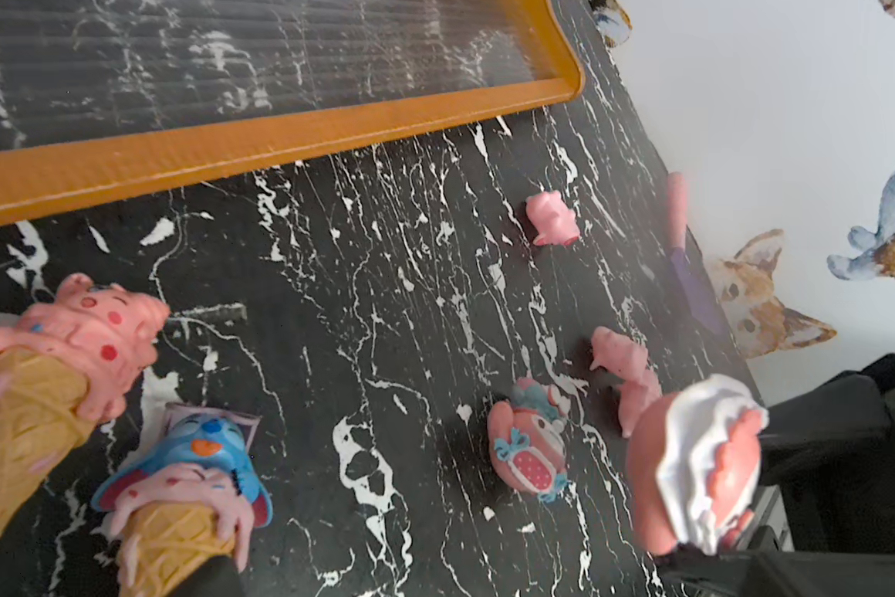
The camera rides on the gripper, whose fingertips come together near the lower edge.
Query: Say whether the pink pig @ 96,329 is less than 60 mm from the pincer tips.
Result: No.
